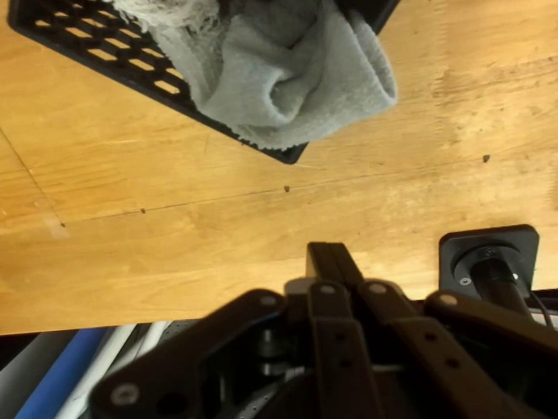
[INFO] the perforated box near (132, 76) or the point at (511, 181) in front: perforated box near (132, 76)
[INFO] the towel near (300, 81) z-depth (centimeters): 17.0
[INFO] camera range to the point at (42, 86) (centimeters): 32.1
[INFO] direct distance the point at (511, 181)–the perforated box near (132, 76) (centimeters): 29.9
[INFO] depth at the point at (407, 110) (centimeters): 31.8
[INFO] nearer of the point at (176, 100) and the point at (99, 119): point at (176, 100)
[INFO] the point at (407, 110) → the towel near (300, 81) length (centimeters): 17.1
